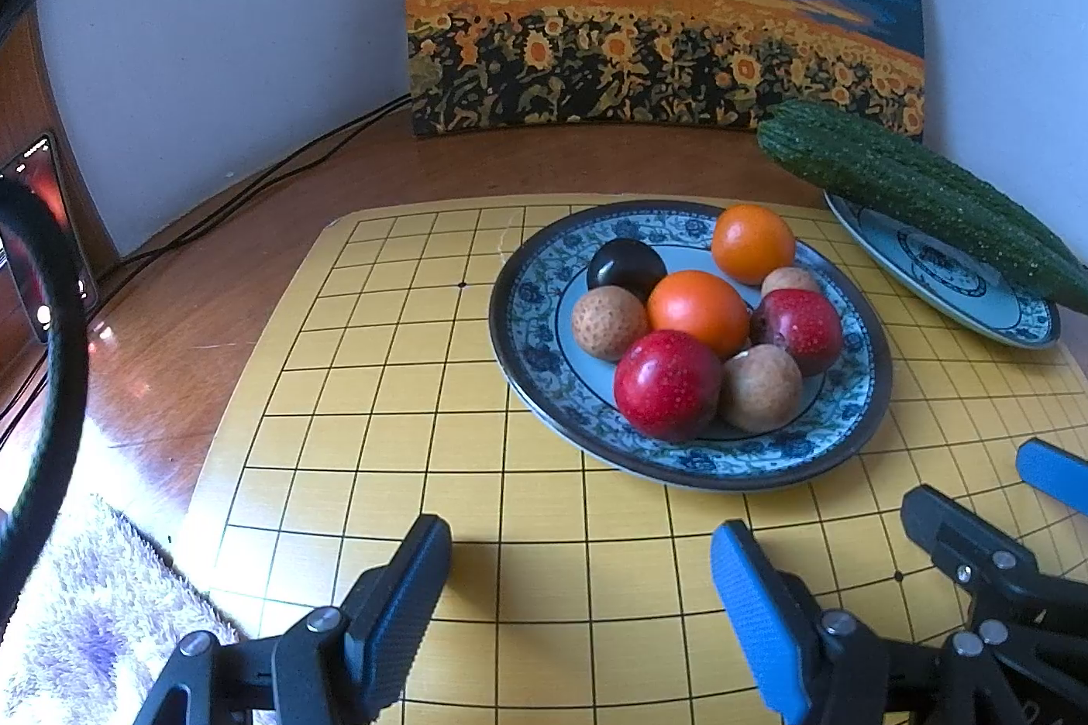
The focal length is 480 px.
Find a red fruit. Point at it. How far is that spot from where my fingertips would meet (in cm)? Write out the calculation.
Where the fingertips would meet: pixel (578, 526), depth ≈ 13.1 cm
Red fruit: pixel (669, 379), depth ≈ 11.9 cm
Forward = object depth - fingertip depth = 11.9 - 13.1 = -1.2 cm
Right of the fingertips ≈ 2.3 cm
Down from the fingertips ≈ -4.1 cm
Straight-line distance = √(forward² + right² + down²) = √((-1.2)² + 2.3² + (-4.1)²) = 4.9 cm
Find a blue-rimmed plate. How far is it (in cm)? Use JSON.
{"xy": [566, 386], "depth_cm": 14.8}
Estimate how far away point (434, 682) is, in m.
0.099
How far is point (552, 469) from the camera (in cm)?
13.8
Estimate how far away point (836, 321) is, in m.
0.138
